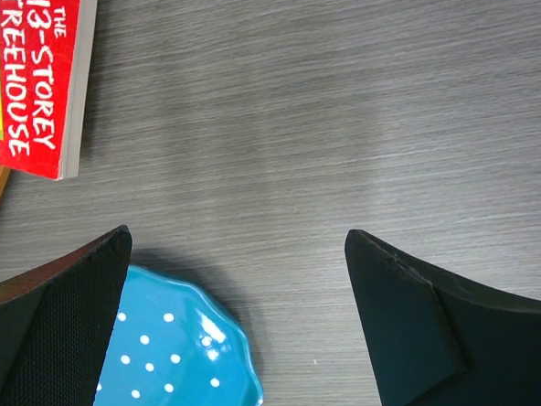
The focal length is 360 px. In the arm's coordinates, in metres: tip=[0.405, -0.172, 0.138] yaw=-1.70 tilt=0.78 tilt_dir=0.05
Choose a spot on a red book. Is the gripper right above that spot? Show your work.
Red book: at (24, 26)
Where the gripper would land: (271, 198)
Offset right in the image: about -0.160 m
Offset up in the image: about 0.117 m
Image right, in the arm's axes = (cos(yaw), sin(yaw)) = (cos(-1.70), sin(-1.70)) = (-0.129, -0.992)
Image up, in the arm's axes = (-sin(yaw), cos(yaw)) = (0.992, -0.129)
Move = offset right * image right + offset up * image up = -0.160 * (-0.129, -0.992) + 0.117 * (0.992, -0.129) = (0.137, 0.144) m
New position = tip + move = (0.405, -0.172) + (0.137, 0.144) = (0.542, -0.028) m
Length of the move = sqrt(0.137^2 + 0.144^2) = 0.199 m
Lined up (within 0.02 m)? 0.199 >= 0.02, so no
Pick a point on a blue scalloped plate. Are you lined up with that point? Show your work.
Blue scalloped plate: at (178, 355)
Where the gripper would land: (271, 198)
Offset right in the image: about -0.076 m
Offset up in the image: about -0.134 m
Image right, in the arm's axes = (cos(yaw), sin(yaw)) = (cos(-1.70), sin(-1.70)) = (-0.129, -0.992)
Image up, in the arm's axes = (-sin(yaw), cos(yaw)) = (0.992, -0.129)
Move = offset right * image right + offset up * image up = -0.076 * (-0.129, -0.992) + (-0.134) * (0.992, -0.129) = (-0.123, 0.093) m
New position = tip + move = (0.405, -0.172) + (-0.123, 0.093) = (0.282, -0.079) m
Length of the move = sqrt((-0.123)^2 + 0.093^2) = 0.154 m
Lined up (within 0.02 m)? 0.154 >= 0.02, so no
